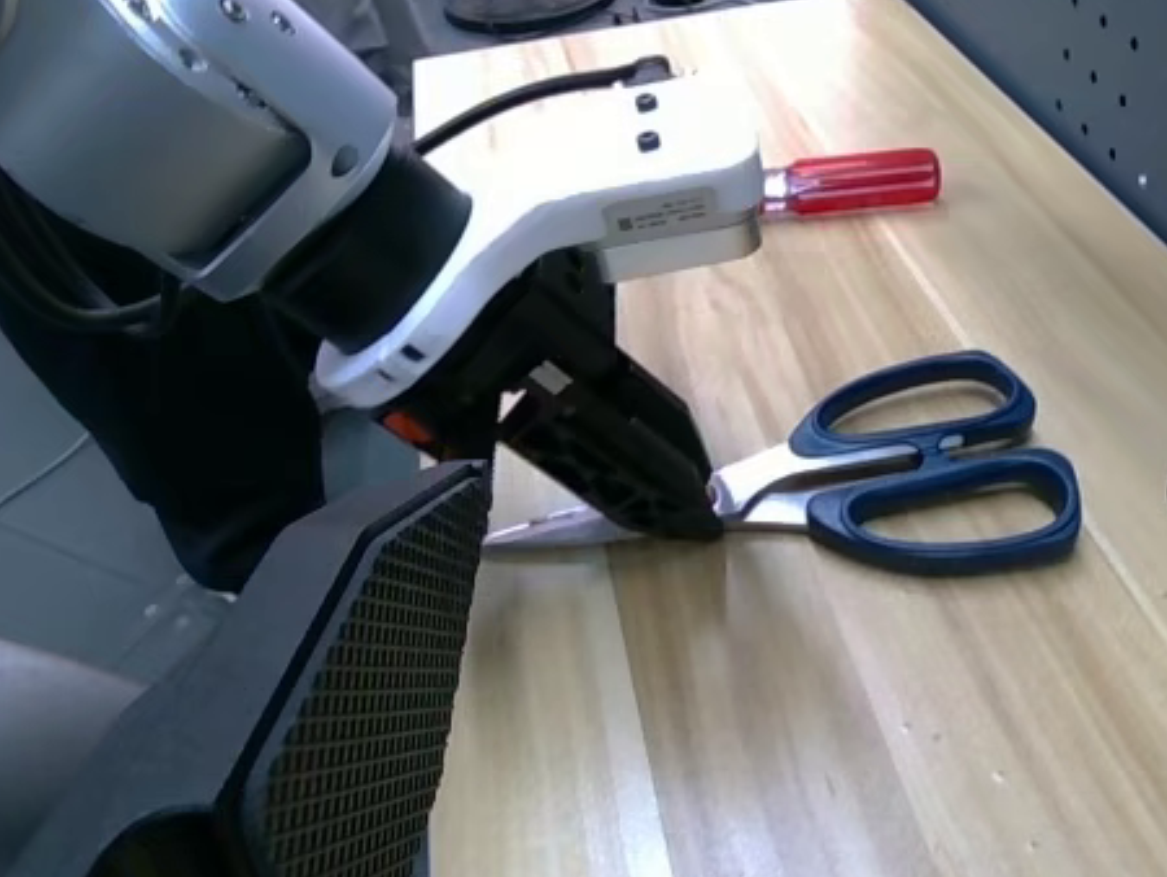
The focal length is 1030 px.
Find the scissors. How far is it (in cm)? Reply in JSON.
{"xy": [820, 486], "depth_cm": 31.6}
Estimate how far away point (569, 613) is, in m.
0.290
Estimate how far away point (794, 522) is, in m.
0.305
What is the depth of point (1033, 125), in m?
0.487
